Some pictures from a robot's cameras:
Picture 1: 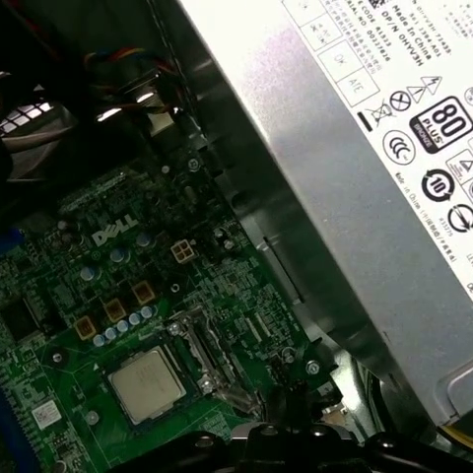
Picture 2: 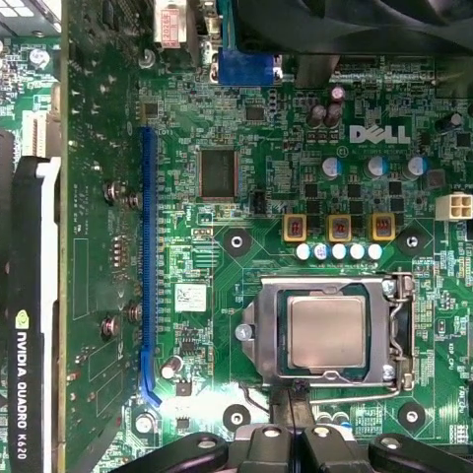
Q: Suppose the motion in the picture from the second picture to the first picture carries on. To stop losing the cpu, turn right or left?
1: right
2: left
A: 2
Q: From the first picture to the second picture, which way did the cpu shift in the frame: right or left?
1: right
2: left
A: 1
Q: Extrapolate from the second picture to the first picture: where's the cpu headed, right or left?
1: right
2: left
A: 2
